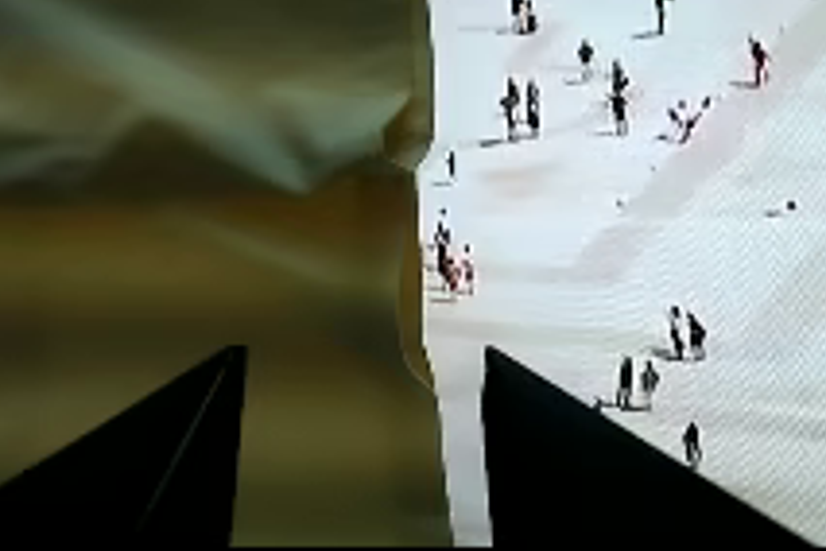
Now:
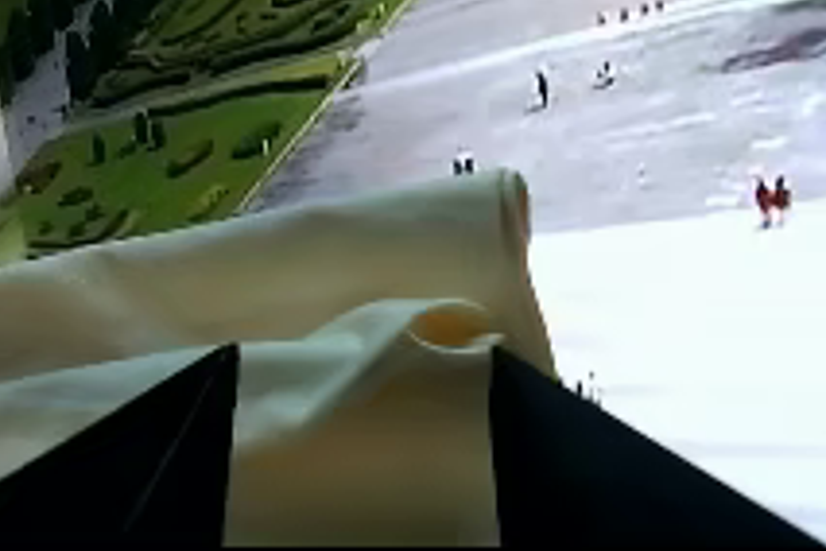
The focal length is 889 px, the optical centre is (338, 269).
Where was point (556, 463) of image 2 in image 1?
on the gripper
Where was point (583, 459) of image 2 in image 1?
on the gripper
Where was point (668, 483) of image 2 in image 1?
on the gripper
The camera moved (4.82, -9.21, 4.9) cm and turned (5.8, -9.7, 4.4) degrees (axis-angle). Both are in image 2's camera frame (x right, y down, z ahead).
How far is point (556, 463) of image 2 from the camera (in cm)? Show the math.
Match in image 1: it moves with the camera, so can't triangulate
Depth by eye ≈ 12.7 cm
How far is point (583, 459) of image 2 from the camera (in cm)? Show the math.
Match in image 1: it moves with the camera, so can't triangulate
Depth by eye ≈ 12.0 cm
